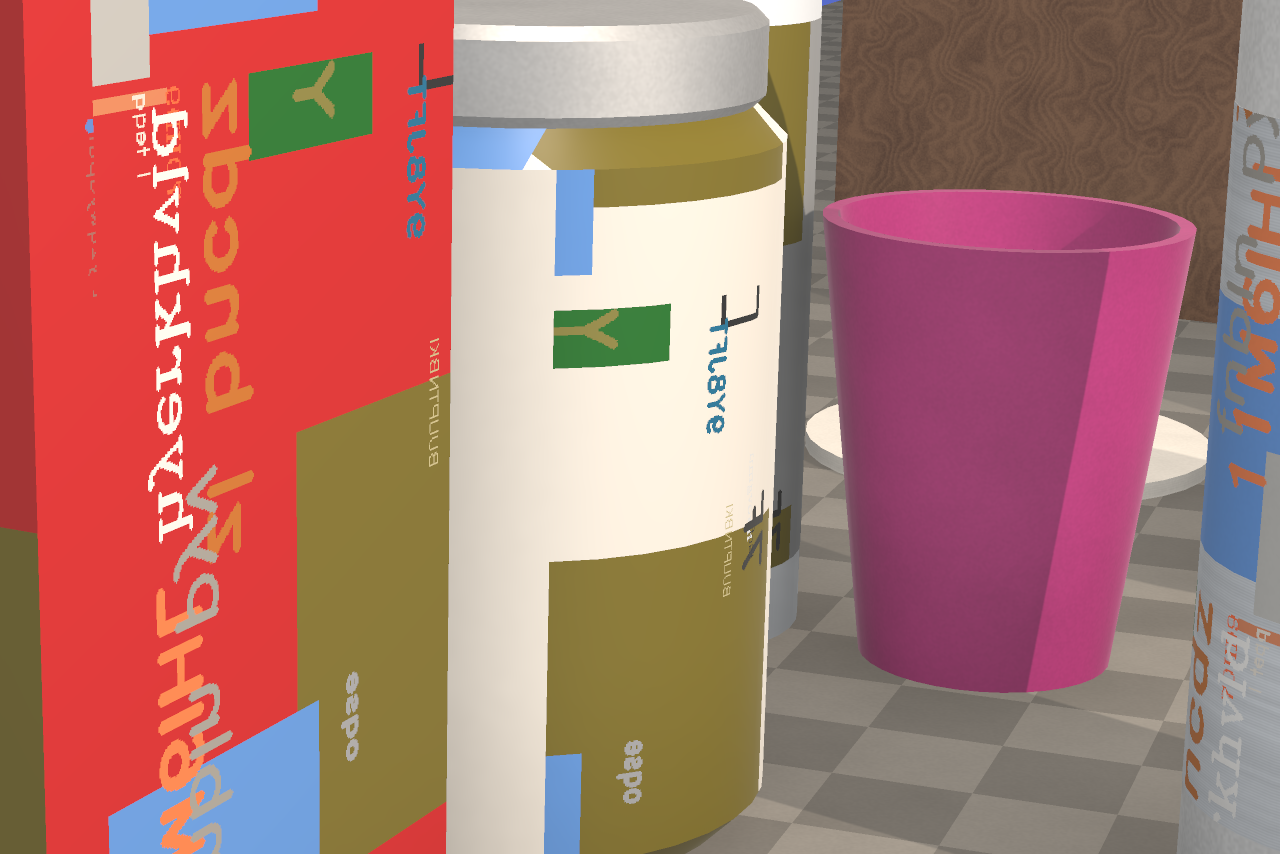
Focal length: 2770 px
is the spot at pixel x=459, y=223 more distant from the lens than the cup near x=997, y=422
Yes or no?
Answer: no
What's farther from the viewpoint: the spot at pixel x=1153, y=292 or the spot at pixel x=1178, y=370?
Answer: spot at pixel x=1178, y=370
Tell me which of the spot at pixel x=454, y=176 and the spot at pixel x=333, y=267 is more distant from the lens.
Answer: spot at pixel x=454, y=176
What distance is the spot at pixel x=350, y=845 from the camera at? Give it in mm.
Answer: 365
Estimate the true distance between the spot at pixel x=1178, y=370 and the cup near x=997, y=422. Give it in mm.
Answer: 311
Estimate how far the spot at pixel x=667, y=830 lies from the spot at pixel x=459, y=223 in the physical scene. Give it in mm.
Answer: 102
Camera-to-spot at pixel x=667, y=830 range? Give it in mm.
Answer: 432
